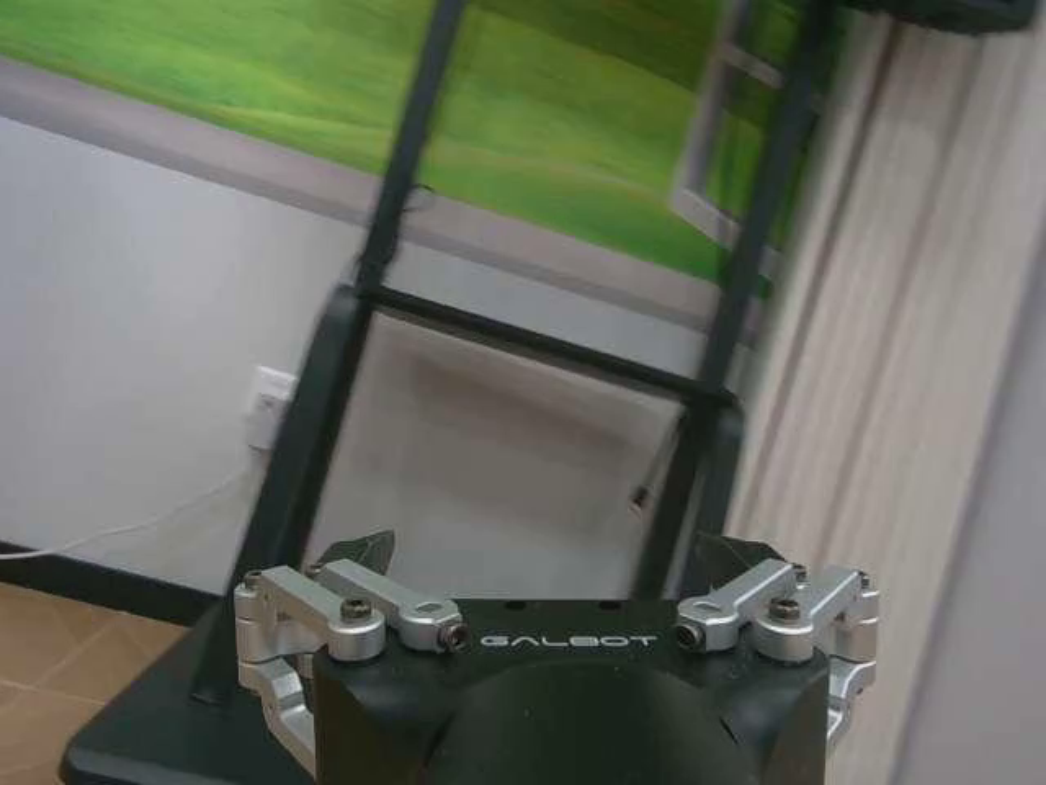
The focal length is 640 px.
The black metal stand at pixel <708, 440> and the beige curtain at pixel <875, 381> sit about 330 millimetres from each other.
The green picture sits 1031 millimetres from the camera.
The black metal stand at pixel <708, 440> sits 822 millimetres from the camera.
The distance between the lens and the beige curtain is 954 millimetres.
